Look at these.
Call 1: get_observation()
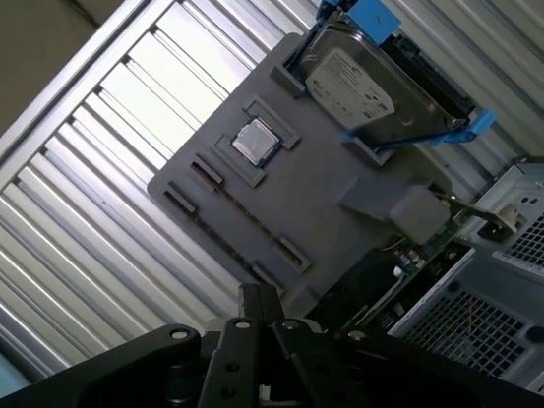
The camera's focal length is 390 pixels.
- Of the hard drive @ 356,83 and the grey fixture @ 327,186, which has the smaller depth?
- the hard drive
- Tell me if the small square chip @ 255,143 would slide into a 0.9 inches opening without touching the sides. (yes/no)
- no
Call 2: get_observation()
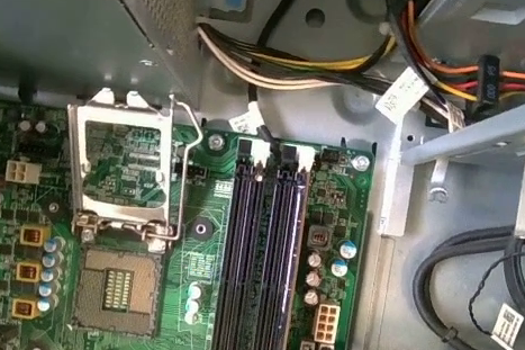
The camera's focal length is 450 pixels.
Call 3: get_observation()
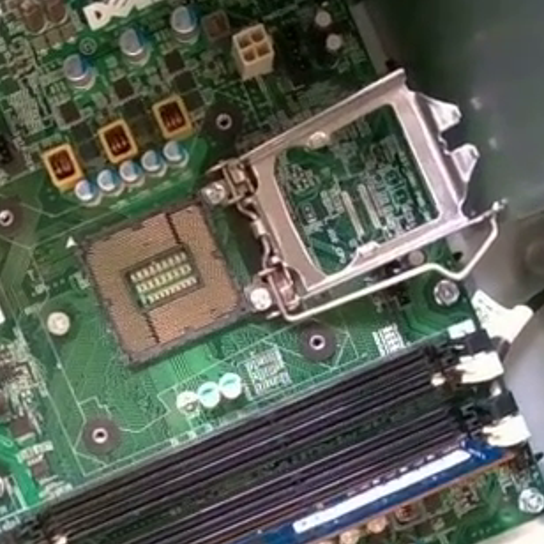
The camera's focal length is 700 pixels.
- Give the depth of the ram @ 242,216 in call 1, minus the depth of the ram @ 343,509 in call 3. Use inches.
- 6.7 inches
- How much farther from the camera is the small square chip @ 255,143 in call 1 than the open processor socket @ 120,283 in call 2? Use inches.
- 5.2 inches
